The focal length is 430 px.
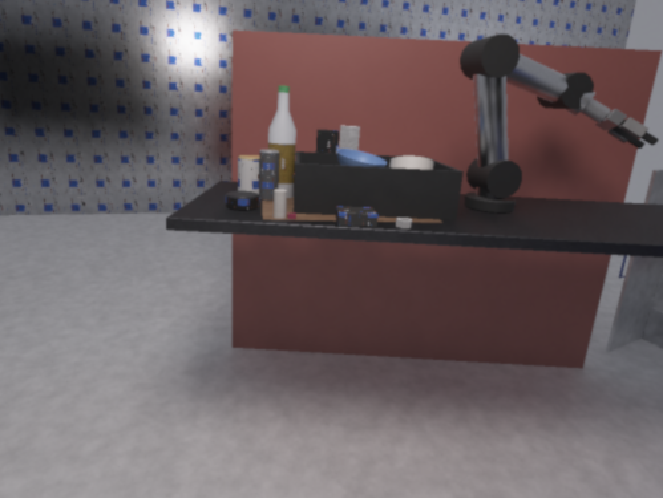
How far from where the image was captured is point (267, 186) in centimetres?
112.9

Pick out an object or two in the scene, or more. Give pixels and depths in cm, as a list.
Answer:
- can (242,201): 101.3 cm
- box (356,217): 94.4 cm
- bottle (283,141): 114.2 cm

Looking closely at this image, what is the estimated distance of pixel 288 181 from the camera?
118.5 centimetres

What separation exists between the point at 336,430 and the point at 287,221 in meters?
0.839

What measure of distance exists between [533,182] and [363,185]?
96.9 centimetres

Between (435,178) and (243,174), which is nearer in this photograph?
(435,178)

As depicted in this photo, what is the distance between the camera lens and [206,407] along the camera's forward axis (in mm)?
1516

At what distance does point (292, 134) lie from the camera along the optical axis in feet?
3.779

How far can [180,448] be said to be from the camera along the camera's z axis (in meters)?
1.332

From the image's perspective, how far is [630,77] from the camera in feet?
5.141

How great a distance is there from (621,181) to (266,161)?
1.401 m

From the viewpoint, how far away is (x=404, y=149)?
163.1 cm

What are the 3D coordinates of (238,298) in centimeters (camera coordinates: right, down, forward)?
(-39.6, 20.6, 181.3)

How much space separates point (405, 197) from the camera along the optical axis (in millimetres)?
1036

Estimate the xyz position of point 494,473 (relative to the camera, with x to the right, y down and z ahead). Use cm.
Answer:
(48.6, 66.9, 134.8)

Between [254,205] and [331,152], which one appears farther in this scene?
[331,152]

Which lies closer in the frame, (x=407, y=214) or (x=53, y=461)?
(x=407, y=214)

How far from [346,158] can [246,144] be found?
2.098ft
